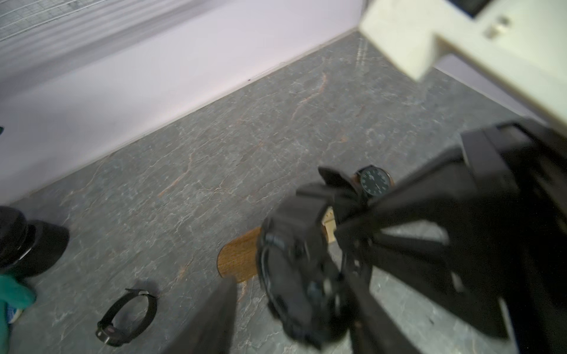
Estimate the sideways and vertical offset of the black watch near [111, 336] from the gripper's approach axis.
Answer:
9.5 in left, then 8.7 in down.
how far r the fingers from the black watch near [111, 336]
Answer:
13.4 in.
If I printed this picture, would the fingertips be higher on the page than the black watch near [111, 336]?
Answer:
Yes.
